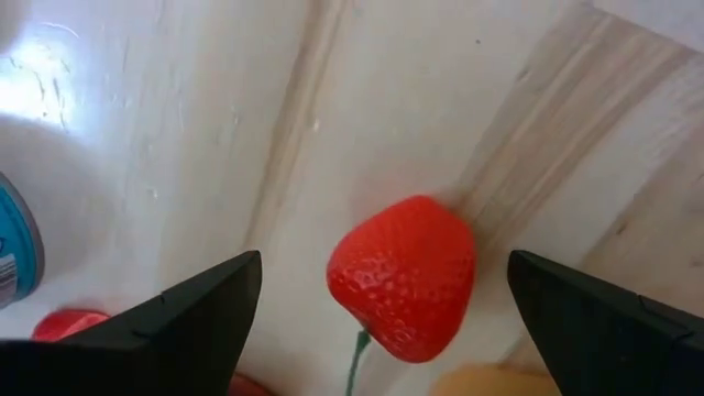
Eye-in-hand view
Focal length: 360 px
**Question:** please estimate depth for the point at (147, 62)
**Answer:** roughly 110 mm

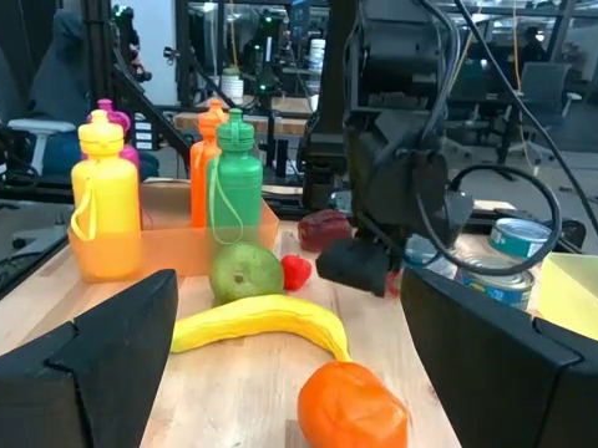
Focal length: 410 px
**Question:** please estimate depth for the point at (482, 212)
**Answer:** roughly 753 mm

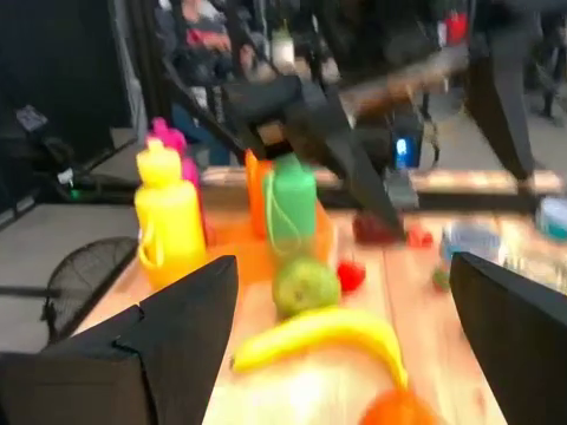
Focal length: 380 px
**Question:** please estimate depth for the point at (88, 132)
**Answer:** roughly 3284 mm

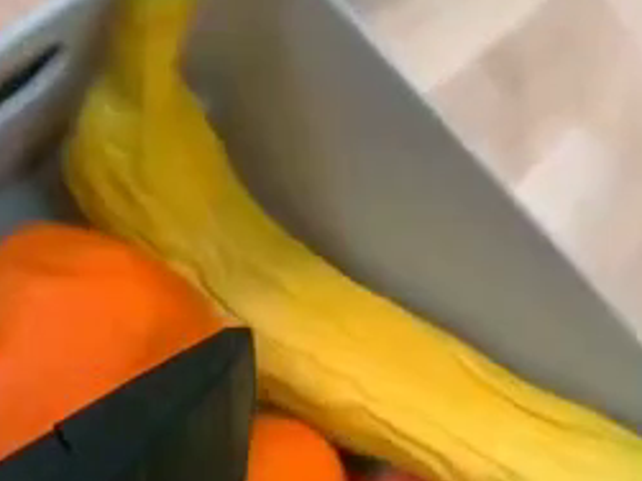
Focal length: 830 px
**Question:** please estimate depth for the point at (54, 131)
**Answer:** roughly 201 mm

